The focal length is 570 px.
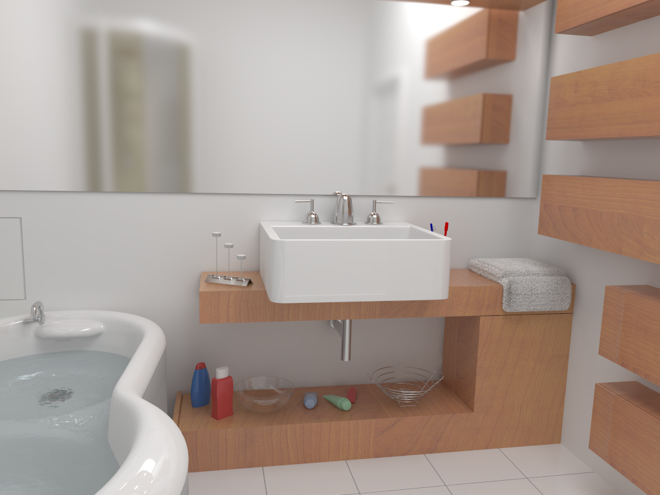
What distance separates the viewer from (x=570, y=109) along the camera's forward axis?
2141 mm

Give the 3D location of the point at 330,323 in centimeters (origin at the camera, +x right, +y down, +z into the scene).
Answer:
(0, 34, 256)

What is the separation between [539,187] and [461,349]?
835mm

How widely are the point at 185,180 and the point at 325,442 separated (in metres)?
1.20

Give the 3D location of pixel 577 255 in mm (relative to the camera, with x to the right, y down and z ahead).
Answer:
(1024, 33, 2361)

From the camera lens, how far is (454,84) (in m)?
2.50

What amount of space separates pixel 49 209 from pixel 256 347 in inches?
40.2

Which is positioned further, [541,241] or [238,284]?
[541,241]

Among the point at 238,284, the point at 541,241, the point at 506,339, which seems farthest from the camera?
the point at 541,241

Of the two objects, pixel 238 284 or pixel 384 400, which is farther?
pixel 384 400

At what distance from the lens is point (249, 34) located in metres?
2.30

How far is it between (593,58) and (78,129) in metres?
2.04

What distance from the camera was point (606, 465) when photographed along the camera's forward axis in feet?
7.19

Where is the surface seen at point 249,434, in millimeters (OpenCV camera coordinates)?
(-309, 721, 2202)

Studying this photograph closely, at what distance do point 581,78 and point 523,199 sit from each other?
0.70 m

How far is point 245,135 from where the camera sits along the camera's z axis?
2.36m

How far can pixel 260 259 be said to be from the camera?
7.80 feet

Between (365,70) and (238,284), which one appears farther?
(365,70)

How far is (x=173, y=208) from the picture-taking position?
2361 millimetres

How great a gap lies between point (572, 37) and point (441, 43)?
54 cm

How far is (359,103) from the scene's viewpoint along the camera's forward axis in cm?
243

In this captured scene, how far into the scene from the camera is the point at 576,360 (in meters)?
2.37

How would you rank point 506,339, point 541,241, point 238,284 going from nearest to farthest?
point 238,284 → point 506,339 → point 541,241
